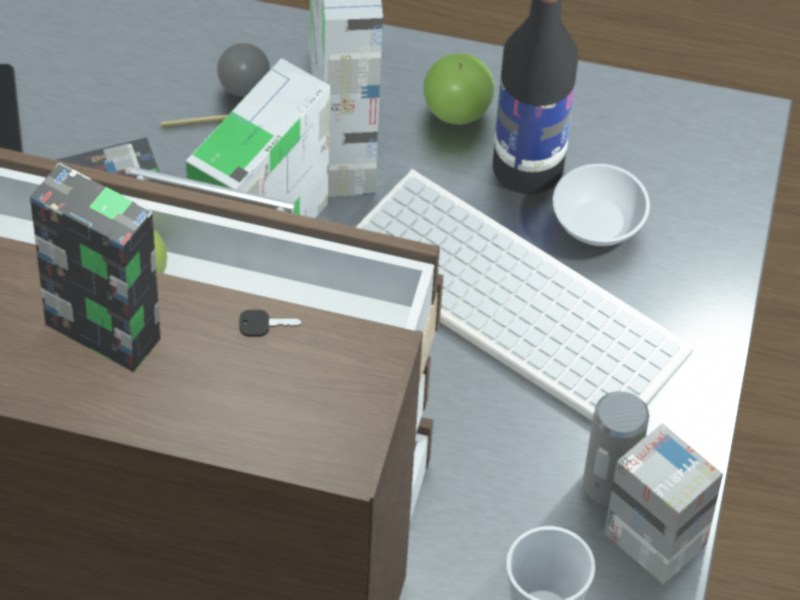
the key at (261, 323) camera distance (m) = 2.46
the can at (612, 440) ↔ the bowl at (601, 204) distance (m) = 0.38
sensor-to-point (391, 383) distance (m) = 2.44
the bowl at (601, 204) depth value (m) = 3.07
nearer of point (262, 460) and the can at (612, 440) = point (262, 460)
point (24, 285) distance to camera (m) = 2.48
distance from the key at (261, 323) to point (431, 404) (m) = 0.50
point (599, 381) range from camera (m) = 2.93
